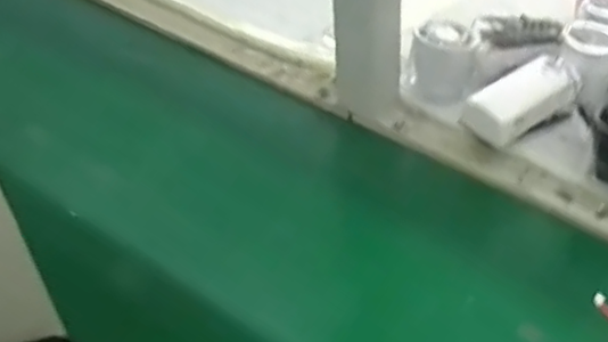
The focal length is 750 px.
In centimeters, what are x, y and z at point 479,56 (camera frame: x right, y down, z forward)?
(15.3, -9.9, 64.8)

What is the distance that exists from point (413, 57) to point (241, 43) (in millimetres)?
186

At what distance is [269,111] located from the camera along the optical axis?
32.29 inches

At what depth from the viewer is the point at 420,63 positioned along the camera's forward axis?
2.124 ft

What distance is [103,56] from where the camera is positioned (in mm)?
809

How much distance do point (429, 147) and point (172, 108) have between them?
27.2 centimetres

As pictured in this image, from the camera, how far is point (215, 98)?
815mm

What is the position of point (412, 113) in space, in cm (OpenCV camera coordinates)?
(9.5, -5.0, 65.3)

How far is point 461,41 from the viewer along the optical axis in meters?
0.637

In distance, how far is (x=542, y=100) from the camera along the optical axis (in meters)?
0.591

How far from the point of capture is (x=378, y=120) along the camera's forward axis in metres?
0.652

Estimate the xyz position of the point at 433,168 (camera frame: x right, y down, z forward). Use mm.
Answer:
(115, -3, 662)

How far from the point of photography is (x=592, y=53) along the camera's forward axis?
2.033ft

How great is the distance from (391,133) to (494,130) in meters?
0.096

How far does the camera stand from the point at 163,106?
77.2 centimetres
